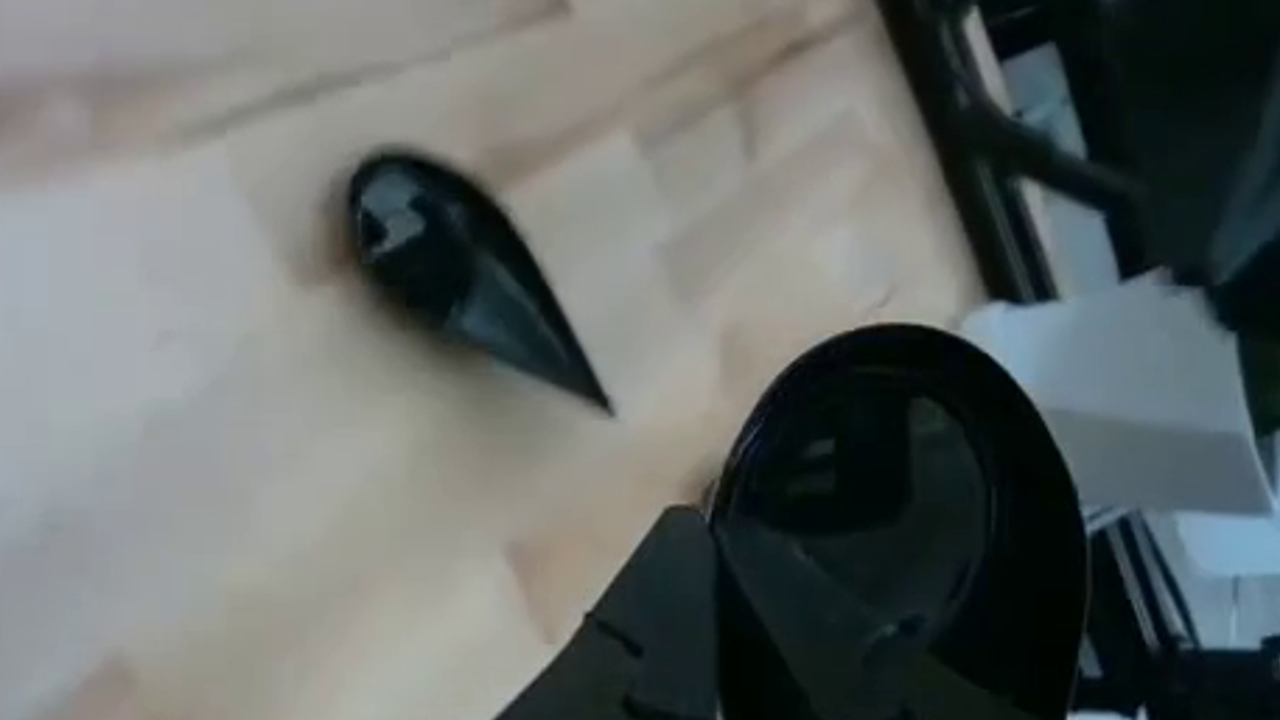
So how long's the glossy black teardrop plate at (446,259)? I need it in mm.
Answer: About 74 millimeters.
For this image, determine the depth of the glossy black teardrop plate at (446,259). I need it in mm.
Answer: About 249 millimeters.
